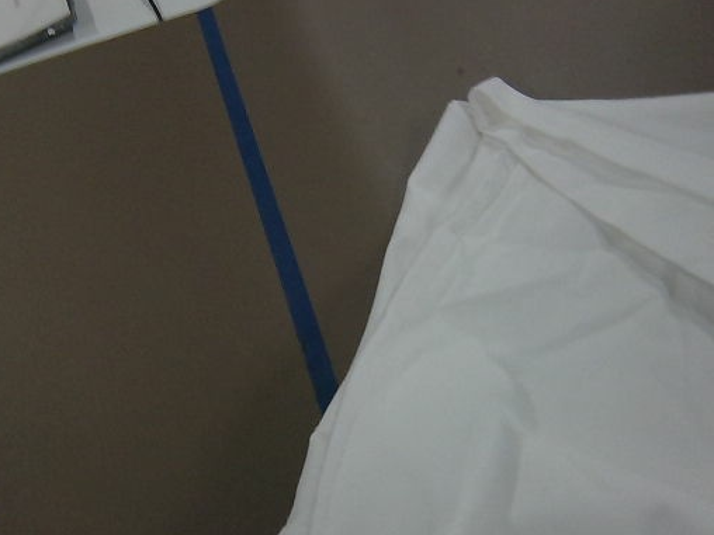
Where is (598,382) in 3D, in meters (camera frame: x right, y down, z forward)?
(0.089, 0.043, 0.245)

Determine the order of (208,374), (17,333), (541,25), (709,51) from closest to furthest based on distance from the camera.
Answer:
(208,374)
(17,333)
(709,51)
(541,25)

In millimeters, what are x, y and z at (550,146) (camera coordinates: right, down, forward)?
(87, -55, 304)

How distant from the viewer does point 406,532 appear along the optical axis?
19.4 centimetres

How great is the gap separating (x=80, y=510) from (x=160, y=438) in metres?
0.041

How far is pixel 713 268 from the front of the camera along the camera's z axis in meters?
0.264

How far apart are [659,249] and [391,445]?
0.143 meters

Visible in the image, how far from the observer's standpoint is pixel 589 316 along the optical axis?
0.848 feet

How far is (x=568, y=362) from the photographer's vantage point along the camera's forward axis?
0.814ft

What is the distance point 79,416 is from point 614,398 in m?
0.215

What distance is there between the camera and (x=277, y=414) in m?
0.263

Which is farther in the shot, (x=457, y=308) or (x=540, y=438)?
(x=457, y=308)

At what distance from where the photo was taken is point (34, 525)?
9.77 inches

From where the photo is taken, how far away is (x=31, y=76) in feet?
1.286

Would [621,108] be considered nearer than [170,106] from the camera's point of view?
Yes

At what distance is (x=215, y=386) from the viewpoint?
272 mm

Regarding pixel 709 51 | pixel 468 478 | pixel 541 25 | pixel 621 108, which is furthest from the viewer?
pixel 541 25

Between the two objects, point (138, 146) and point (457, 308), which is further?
point (138, 146)

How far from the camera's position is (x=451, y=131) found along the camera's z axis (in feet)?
1.033

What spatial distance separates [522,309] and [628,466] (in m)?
0.067

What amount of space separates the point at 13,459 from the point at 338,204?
0.600 feet

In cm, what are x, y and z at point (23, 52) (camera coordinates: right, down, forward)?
(-29.7, -19.2, 57.4)

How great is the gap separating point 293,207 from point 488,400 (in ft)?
0.461
